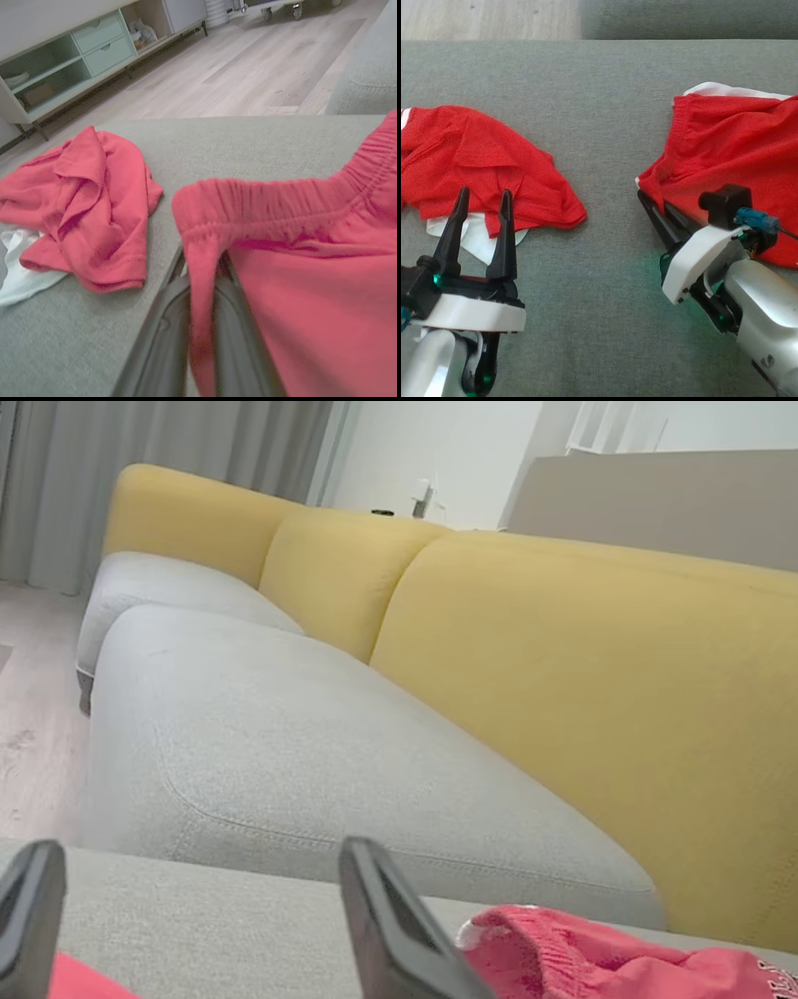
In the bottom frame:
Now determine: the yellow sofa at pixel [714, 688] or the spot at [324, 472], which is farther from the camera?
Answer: the spot at [324, 472]
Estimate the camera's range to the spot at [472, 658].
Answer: 4.4 ft
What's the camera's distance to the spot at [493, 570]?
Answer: 4.5 ft
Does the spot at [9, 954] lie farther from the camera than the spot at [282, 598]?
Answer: no
